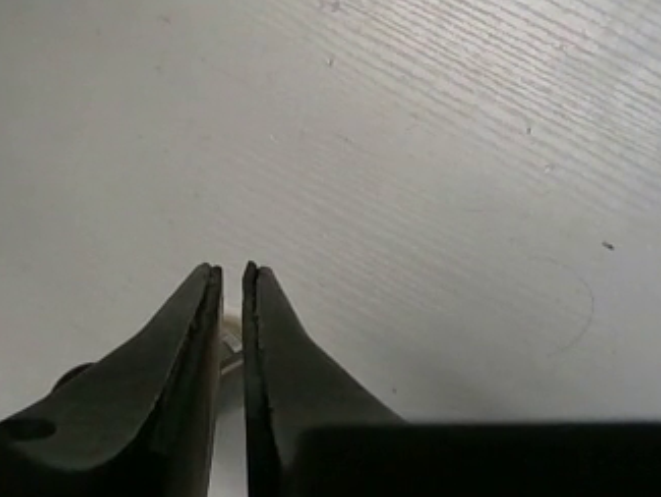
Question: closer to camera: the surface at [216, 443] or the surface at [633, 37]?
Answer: For the surface at [216, 443] versus the surface at [633, 37], closer to the camera is the surface at [633, 37].

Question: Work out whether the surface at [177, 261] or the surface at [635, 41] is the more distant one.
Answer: From the camera's viewpoint, the farther of the surface at [177, 261] and the surface at [635, 41] is the surface at [177, 261].

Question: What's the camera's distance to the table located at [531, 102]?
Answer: The distance between the camera and the table located at [531, 102] comes out to 30.4 cm.

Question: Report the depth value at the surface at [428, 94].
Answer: The camera sees the surface at [428, 94] at a depth of 31.3 cm.

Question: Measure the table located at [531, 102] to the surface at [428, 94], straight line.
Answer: In the real scene, the table located at [531, 102] and the surface at [428, 94] are separated by 3.9 cm, point to point.

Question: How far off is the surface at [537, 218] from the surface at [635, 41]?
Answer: The vector from the surface at [635, 41] to the surface at [537, 218] has a length of 7.3 cm.

